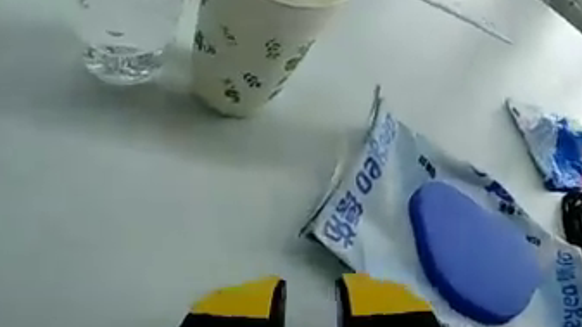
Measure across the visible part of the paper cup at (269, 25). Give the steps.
True size ≈ 5.1 cm
Edges: (198, 13), (316, 34)
Size in the image = √((316 - 198)² + (34 - 13)²) = 120 px
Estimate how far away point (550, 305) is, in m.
0.18
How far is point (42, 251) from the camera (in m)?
0.11
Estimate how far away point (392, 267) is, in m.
0.16
